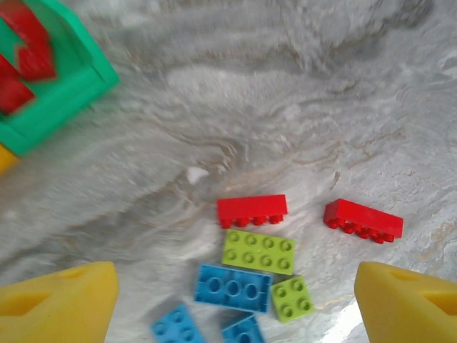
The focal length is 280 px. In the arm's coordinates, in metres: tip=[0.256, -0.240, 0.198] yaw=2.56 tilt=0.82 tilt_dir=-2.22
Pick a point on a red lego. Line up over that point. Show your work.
Red lego: at (252, 210)
Going straight down, the gripper lands at: (222, 280)
Offset right in the picture ≈ 0.025 m
Offset up in the picture ≈ 0.060 m
Picture right, in the arm's axes = (cos(yaw), sin(yaw)) = (cos(2.56), sin(2.56)) = (-0.836, 0.549)
Picture up, in the arm's axes = (-sin(yaw), cos(yaw)) = (-0.549, -0.836)
Move = offset right × picture right + offset up × picture up = 0.025 × (-0.836, 0.549) + 0.060 × (-0.549, -0.836) = (-0.054, -0.036) m
Target = tip + move = (0.256, -0.240) + (-0.054, -0.036) = (0.202, -0.276) m
Length of the move = √((-0.054)² + (-0.036)²) = 0.065 m
Lined up already (within 0.02 m)? 0.065 ≥ 0.02, so no
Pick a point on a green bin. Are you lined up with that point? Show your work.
Green bin: at (64, 88)
Going straight down, the gripper lands at: (222, 280)
Offset right in the picture ≈ -0.154 m
Offset up in the picture ≈ 0.167 m
Picture right, in the arm's axes = (cos(yaw), sin(yaw)) = (cos(2.56), sin(2.56)) = (-0.836, 0.549)
Picture up, in the arm's axes = (-sin(yaw), cos(yaw)) = (-0.549, -0.836)
Move = offset right × picture right + offset up × picture up = -0.154 × (-0.836, 0.549) + 0.167 × (-0.549, -0.836) = (0.037, -0.224) m
Target = tip + move = (0.256, -0.240) + (0.037, -0.224) = (0.293, -0.464) m
Length of the move = √(0.037² + (-0.224)²) = 0.227 m
Lined up (within 0.02 m)? 0.227 ≥ 0.02, so no
